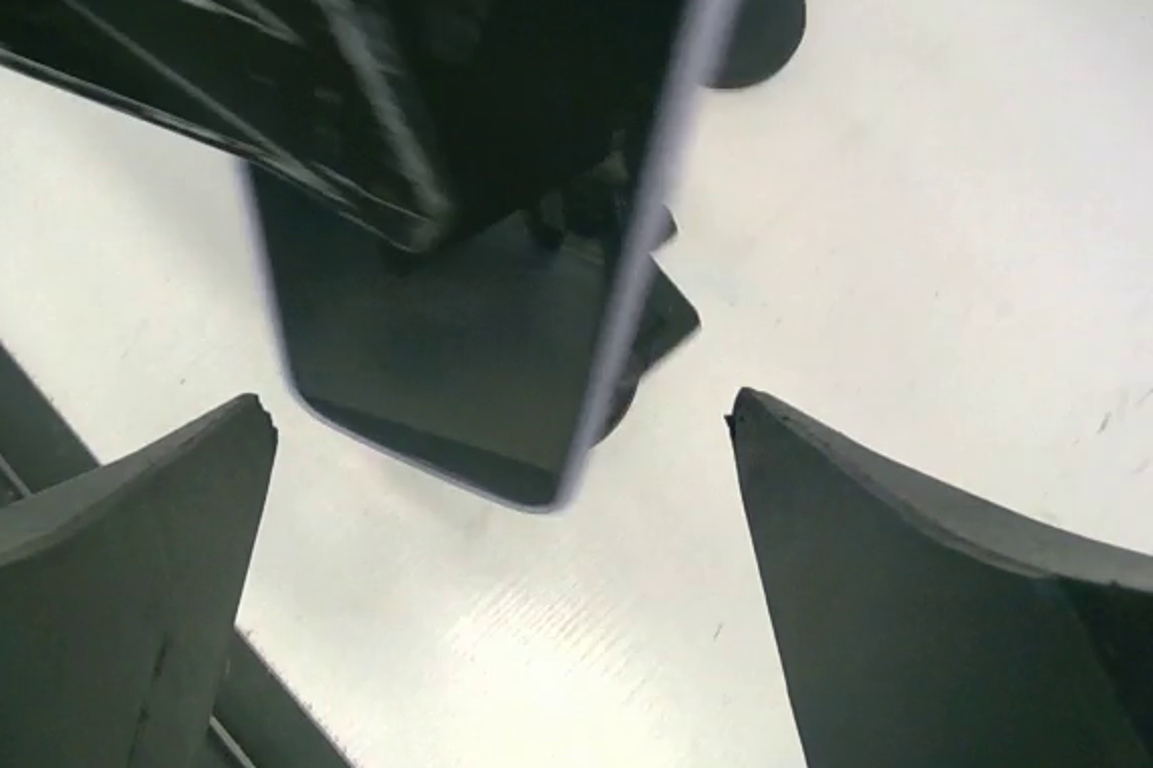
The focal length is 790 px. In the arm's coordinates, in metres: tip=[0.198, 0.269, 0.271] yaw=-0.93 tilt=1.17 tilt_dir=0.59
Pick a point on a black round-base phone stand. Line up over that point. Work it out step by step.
Black round-base phone stand: pixel (764, 43)
Spot straight below the gripper: (501, 413)
Offset right in the picture: about 0.182 m
Offset up in the picture: about 0.267 m
Picture right, in the arm's axes = (cos(yaw), sin(yaw)) = (cos(-0.93), sin(-0.93)) = (0.598, -0.802)
Picture up, in the arm's axes = (-sin(yaw), cos(yaw)) = (0.802, 0.598)
Move = offset right * picture right + offset up * picture up = 0.182 * (0.598, -0.802) + 0.267 * (0.802, 0.598) = (0.323, 0.014) m
Goal = tip + move = (0.198, 0.269) + (0.323, 0.014) = (0.521, 0.283) m
Distance to move = sqrt(0.323^2 + 0.014^2) = 0.323 m
Lined up to begin with (within 0.02 m)? 0.323 >= 0.02, so no
